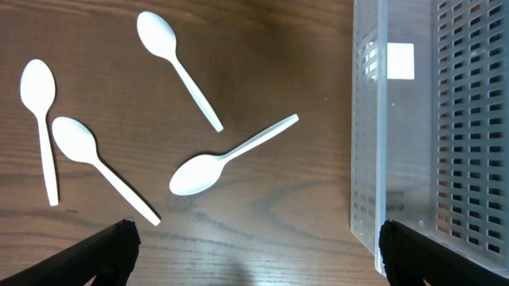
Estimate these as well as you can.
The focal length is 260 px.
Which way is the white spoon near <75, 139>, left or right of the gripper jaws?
Left.

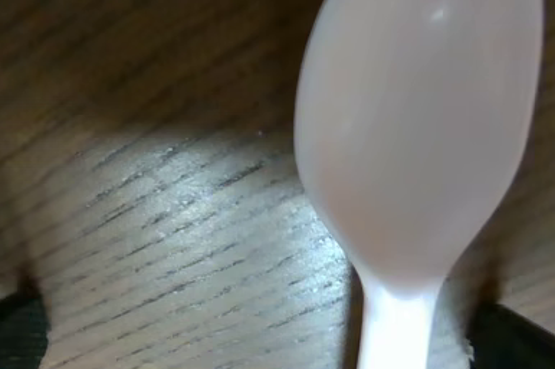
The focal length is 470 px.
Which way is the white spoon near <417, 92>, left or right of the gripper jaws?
Right.

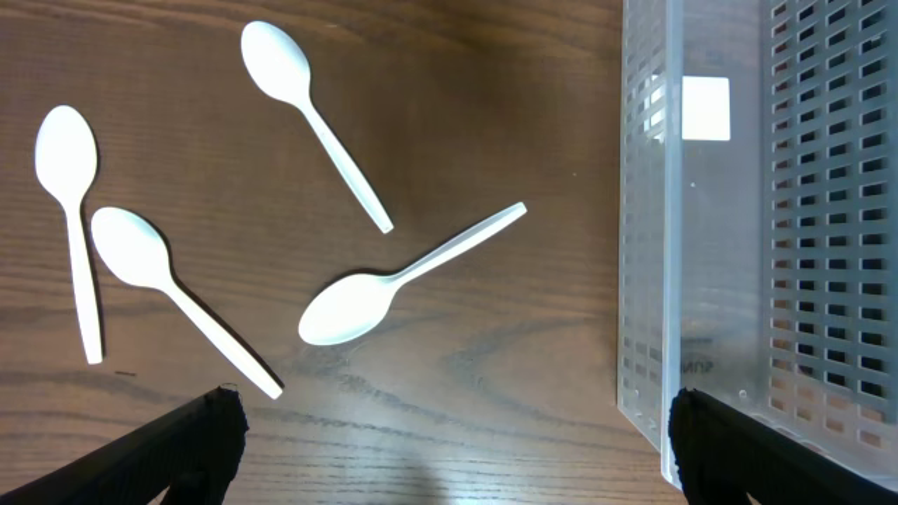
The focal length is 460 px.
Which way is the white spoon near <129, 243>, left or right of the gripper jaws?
Left.

